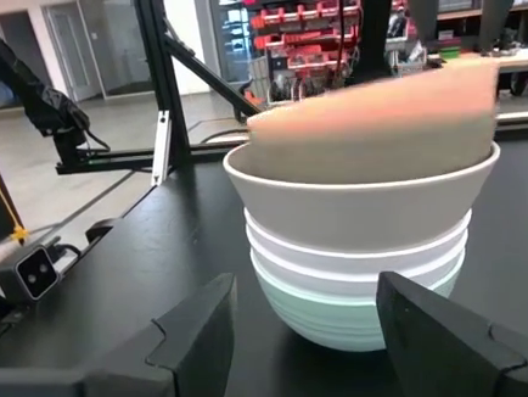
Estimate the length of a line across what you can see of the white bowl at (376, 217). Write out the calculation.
Actual size ≈ 12.8 cm
Opposite edges: (242, 199), (475, 198)
Size in pixels = √((475 - 242)² + (199 - 198)²) = 233 px
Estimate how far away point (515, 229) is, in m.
0.416
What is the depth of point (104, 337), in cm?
33.0
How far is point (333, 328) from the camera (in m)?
0.238
